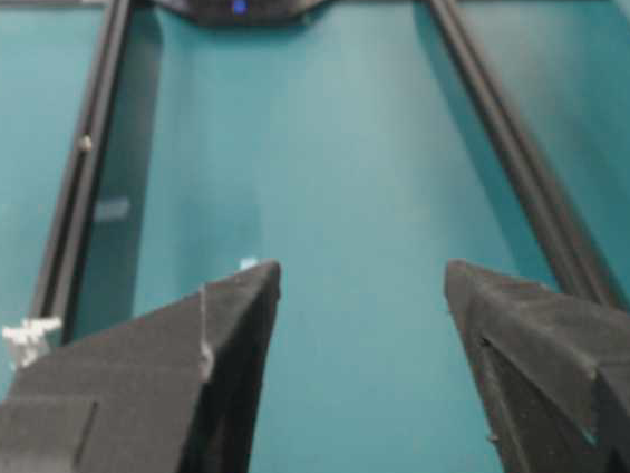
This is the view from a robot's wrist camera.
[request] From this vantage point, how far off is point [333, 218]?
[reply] About 50.0 cm
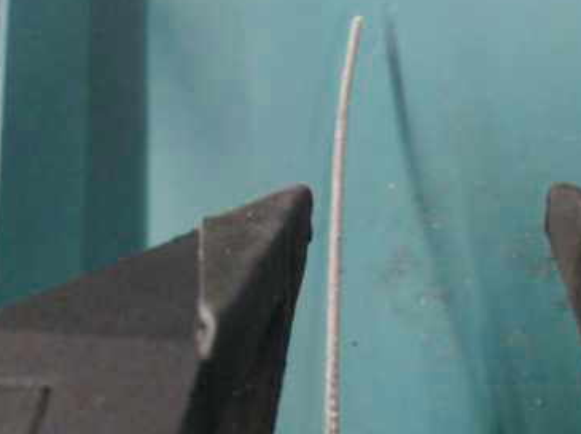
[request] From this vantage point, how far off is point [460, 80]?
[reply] About 22.3 cm
